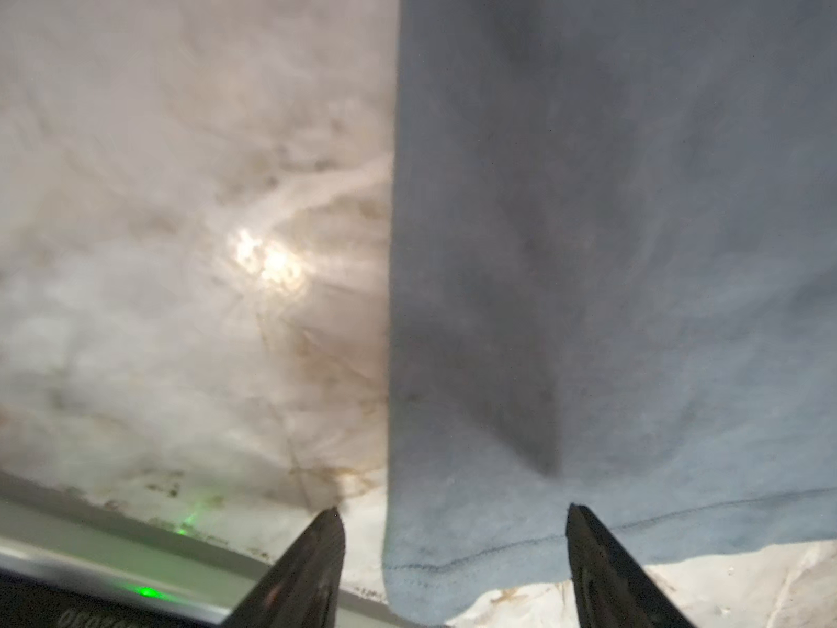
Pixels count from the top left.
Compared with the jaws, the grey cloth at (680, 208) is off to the right.
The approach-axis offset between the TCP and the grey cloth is two centimetres.
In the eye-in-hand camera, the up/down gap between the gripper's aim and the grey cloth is eight centimetres up.
